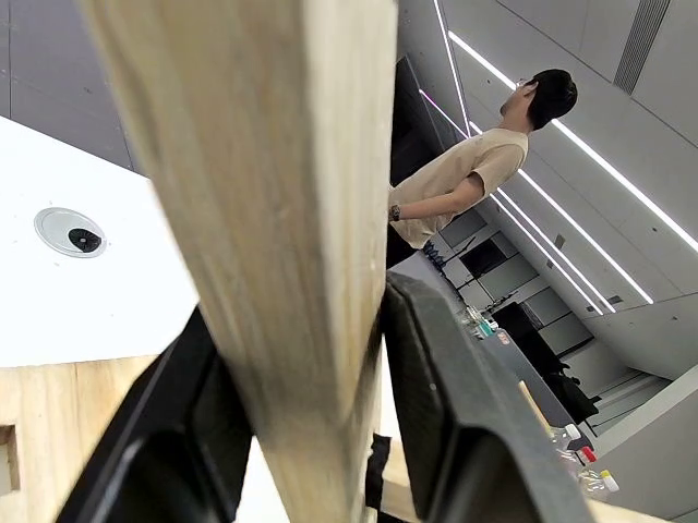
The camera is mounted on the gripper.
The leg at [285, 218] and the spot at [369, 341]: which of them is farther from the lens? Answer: The spot at [369, 341].
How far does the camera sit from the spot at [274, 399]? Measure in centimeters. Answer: About 6.4 cm.
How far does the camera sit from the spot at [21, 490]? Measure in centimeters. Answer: About 17.6 cm.
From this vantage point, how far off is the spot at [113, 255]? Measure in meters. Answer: About 0.324 m.
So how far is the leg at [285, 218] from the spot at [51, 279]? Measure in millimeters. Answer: About 315 mm.
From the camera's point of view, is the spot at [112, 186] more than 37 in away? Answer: No.
